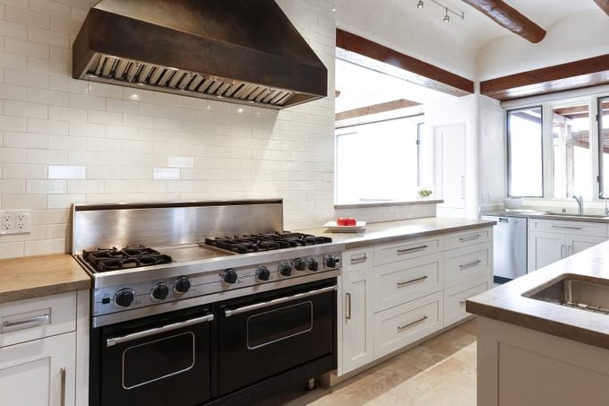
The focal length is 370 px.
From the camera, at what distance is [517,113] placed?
17.7 feet

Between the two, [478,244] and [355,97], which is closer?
[478,244]

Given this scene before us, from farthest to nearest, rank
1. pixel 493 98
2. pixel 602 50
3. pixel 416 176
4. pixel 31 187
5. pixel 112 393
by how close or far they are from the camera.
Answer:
pixel 416 176, pixel 493 98, pixel 602 50, pixel 31 187, pixel 112 393

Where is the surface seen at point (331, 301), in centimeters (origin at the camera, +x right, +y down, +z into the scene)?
(16, 58, 222)

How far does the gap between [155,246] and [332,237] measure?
1.08 metres

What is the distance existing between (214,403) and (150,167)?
4.24 ft

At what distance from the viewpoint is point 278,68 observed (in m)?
2.04

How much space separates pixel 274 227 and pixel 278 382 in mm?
1019

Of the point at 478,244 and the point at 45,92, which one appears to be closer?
the point at 45,92

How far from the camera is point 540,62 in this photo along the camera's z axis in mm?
4469

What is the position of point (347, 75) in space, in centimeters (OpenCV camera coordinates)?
(51, -151, 445)

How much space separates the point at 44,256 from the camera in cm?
180

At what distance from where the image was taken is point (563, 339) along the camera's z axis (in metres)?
0.97

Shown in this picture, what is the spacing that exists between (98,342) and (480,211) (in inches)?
187

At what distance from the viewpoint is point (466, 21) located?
4344mm

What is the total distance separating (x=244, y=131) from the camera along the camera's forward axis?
2.53 m

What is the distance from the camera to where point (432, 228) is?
114 inches

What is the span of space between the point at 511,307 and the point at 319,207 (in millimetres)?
1987

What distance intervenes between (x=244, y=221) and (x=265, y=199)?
242 millimetres

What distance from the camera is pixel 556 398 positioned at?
3.26ft

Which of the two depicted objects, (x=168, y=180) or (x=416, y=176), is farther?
(x=416, y=176)

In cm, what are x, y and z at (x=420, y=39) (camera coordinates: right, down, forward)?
(127, -178, 410)

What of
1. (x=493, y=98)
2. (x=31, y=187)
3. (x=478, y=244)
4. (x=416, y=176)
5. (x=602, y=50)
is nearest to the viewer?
(x=31, y=187)
